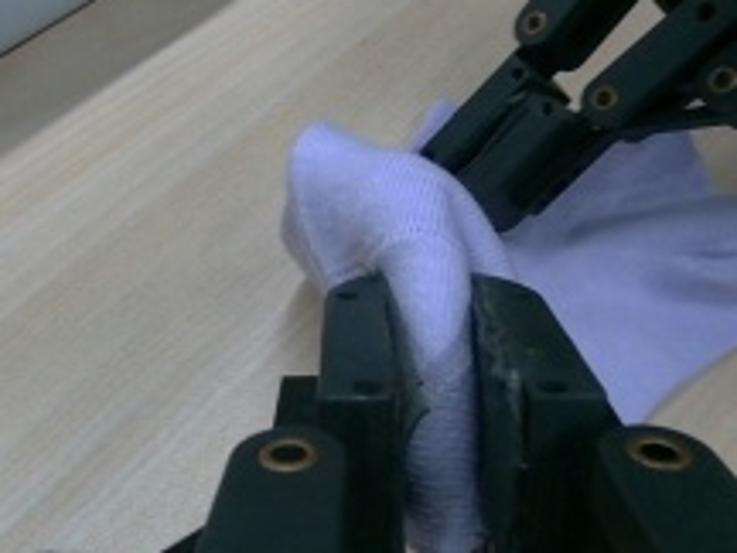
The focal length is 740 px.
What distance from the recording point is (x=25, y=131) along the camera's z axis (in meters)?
0.198

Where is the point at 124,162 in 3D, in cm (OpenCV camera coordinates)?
(-6.4, -3.0, 19.5)

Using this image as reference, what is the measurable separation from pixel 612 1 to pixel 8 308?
0.151m

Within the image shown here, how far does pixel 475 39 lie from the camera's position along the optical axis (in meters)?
0.233

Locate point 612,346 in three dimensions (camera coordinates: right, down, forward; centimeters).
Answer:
(5.7, 1.6, 17.4)

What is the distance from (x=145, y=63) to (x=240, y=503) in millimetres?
182

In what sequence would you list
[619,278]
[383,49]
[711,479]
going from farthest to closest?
1. [383,49]
2. [619,278]
3. [711,479]

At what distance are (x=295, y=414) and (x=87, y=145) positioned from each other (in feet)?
0.462

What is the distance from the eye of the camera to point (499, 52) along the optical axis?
23.1 centimetres

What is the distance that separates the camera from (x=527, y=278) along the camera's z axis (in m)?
0.180

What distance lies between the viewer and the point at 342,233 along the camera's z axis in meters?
0.110

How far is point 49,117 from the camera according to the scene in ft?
0.660

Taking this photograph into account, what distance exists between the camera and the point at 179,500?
14.9cm

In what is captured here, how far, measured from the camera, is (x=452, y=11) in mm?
239

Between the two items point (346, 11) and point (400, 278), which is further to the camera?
point (346, 11)

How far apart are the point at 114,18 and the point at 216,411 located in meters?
0.132

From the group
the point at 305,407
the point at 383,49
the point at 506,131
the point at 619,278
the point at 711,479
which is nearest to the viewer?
the point at 711,479

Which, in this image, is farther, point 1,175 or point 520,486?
point 1,175

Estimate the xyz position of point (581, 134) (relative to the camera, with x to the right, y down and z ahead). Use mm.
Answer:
(44, -29, 154)

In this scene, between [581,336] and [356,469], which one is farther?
[581,336]

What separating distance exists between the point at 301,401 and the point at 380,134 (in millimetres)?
134

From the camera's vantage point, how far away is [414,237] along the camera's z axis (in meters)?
0.102

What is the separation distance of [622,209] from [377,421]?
13.9 centimetres
